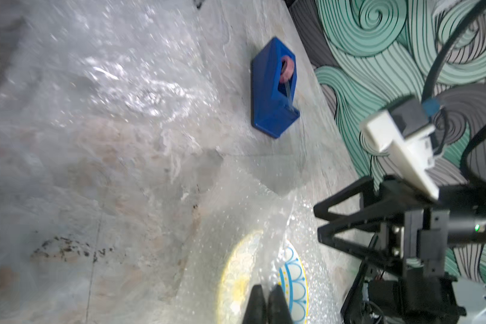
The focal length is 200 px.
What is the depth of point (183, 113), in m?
0.260
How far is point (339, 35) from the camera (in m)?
0.613
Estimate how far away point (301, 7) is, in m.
0.653
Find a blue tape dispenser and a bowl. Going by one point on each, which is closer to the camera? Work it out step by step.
Blue tape dispenser: pixel (273, 94), depth ≈ 32.8 cm
Bowl: pixel (293, 289), depth ≈ 24.2 cm
Comparison: 24.2 < 32.8
Closer: bowl
